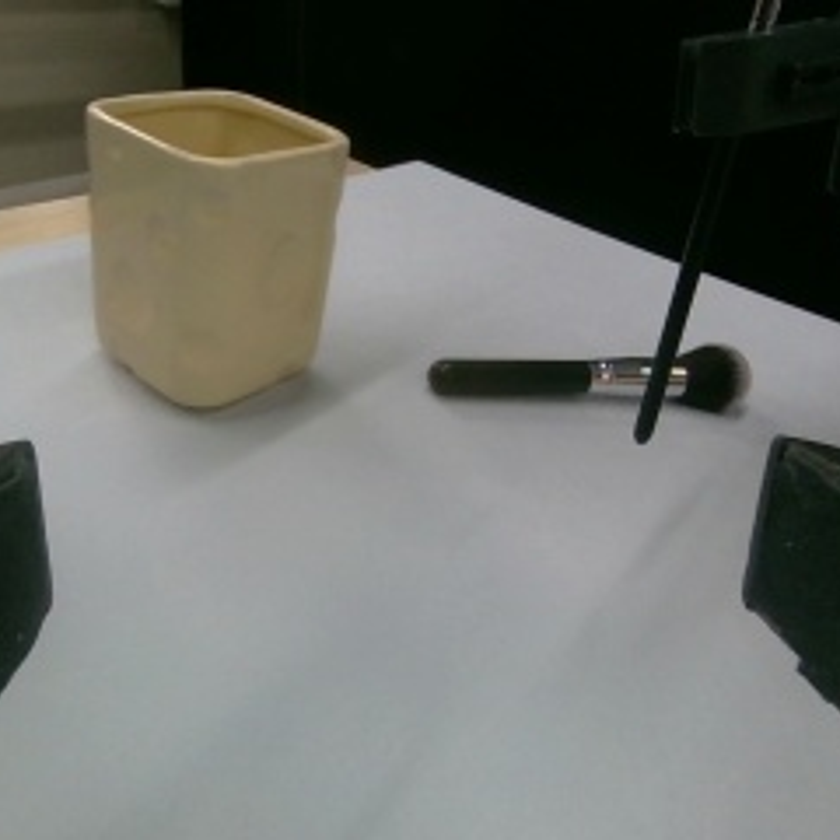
Question: Which side edge of the image is the cup not close to, right or left?
Answer: Right

Question: If you ran np.flipud on the photo, which side would the cup appear on, right or left?
Answer: Left

